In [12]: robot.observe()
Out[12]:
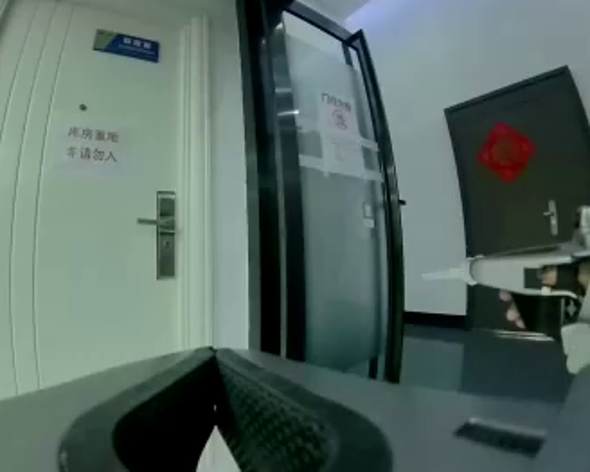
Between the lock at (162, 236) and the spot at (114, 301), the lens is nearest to the spot at (114, 301).
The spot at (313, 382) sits 8.4 centimetres from the camera.
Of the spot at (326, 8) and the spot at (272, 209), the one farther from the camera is the spot at (326, 8).
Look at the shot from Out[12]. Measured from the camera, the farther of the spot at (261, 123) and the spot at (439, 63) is the spot at (439, 63).
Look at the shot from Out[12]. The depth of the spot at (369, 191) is 158.1 centimetres.
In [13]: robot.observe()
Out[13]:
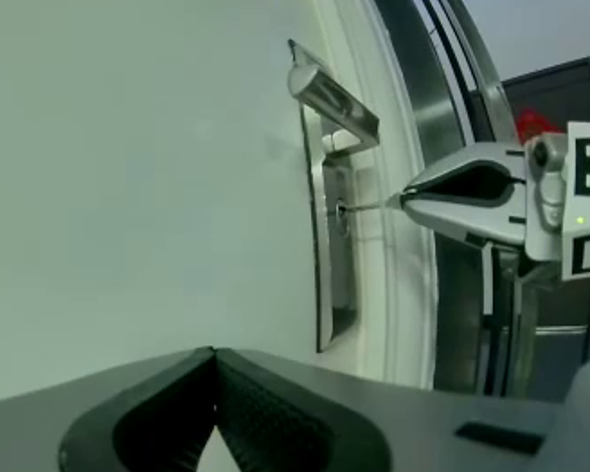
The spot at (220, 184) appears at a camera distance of 18.4 centimetres.
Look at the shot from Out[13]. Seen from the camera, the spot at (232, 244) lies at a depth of 18.9 centimetres.
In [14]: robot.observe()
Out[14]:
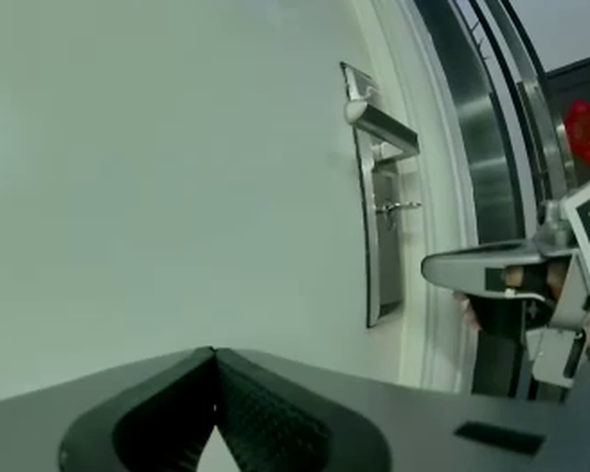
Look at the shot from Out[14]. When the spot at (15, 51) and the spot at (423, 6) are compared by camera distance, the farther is the spot at (423, 6).
